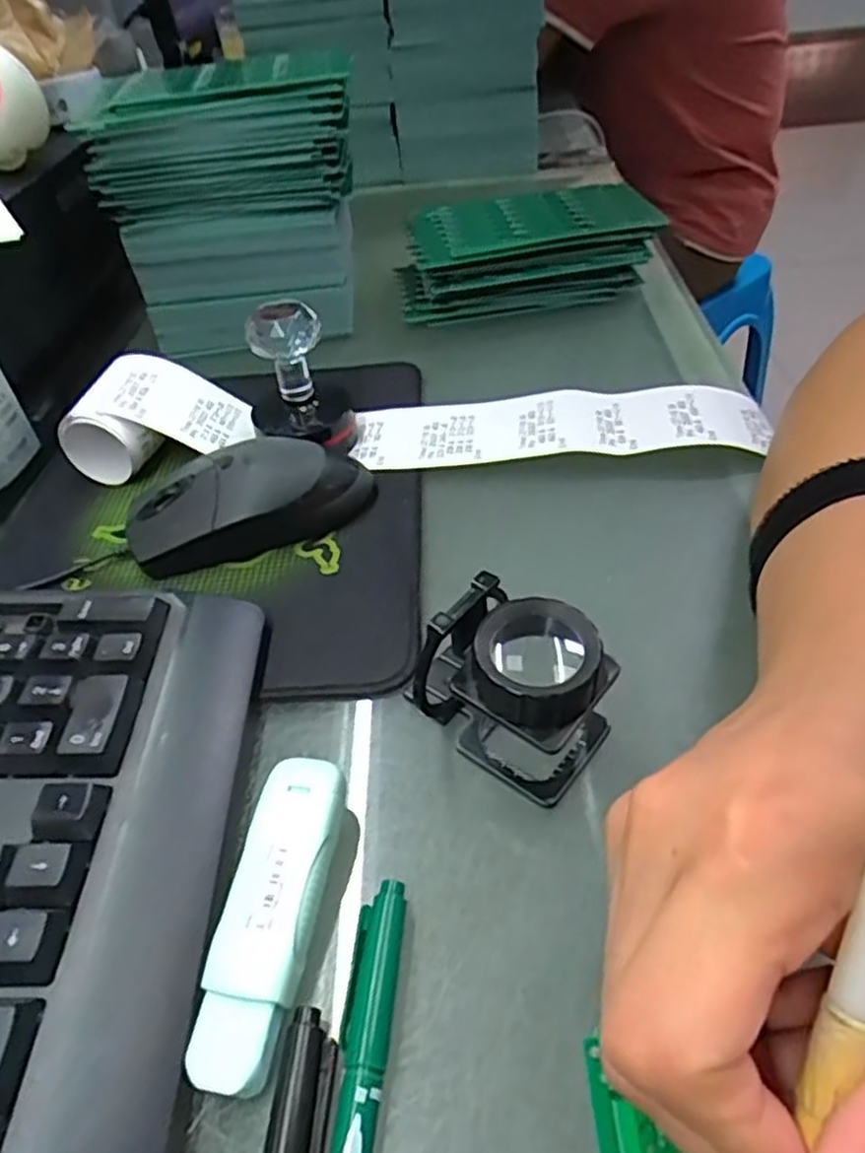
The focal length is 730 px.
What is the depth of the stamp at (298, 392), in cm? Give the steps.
Edges: (294, 300), (306, 440)
Actual span: about 7.1 cm
Span in pixels = sqrt((306 - 294)^2 + (440 - 300)^2) = 141 px
Depth = focal length * actual span / span in pixels = 730 * 7.1 / 141 = 36.8 cm
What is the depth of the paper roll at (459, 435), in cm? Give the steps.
Edges: (60, 426), (751, 398)
Actual span: about 35.3 cm
Span in pixels = sqrt((751 - 60)^2 + (426 - 398)^2) = 692 px
Depth = focal length * actual span / span in pixels = 730 * 35.3 / 692 = 37.2 cm
